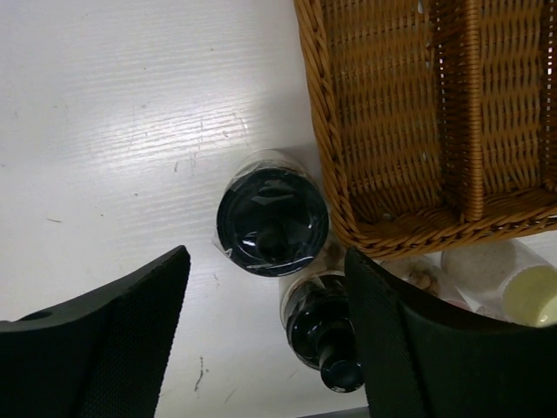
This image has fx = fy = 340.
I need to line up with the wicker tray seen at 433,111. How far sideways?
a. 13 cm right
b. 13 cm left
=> a
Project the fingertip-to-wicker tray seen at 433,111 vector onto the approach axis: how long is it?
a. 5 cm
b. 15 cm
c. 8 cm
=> b
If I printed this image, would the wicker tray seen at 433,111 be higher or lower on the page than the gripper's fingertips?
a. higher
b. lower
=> a
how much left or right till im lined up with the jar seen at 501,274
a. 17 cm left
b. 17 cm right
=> b
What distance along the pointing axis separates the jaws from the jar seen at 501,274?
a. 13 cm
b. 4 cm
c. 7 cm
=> b
